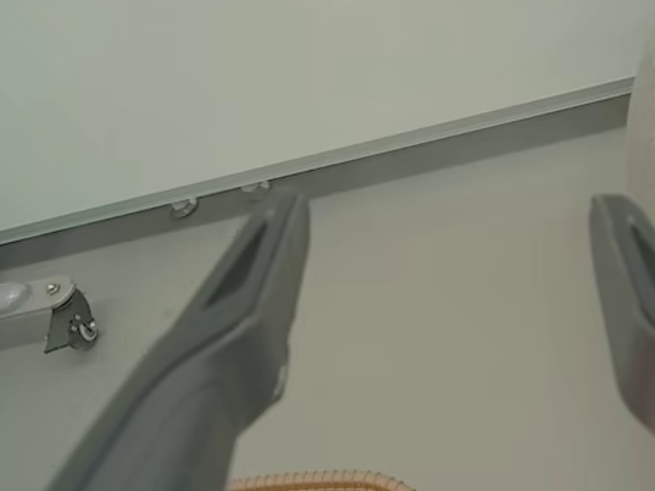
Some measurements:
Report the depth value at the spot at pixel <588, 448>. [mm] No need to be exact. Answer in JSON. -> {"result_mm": 544}
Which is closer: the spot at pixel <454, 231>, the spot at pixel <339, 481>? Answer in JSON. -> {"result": "spot at pixel <339, 481>"}
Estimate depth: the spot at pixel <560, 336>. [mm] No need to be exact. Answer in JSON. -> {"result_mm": 615}
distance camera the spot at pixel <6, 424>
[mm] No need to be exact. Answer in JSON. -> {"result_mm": 823}
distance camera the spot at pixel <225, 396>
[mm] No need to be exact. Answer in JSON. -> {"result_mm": 85}
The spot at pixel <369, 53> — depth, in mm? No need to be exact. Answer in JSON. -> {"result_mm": 699}
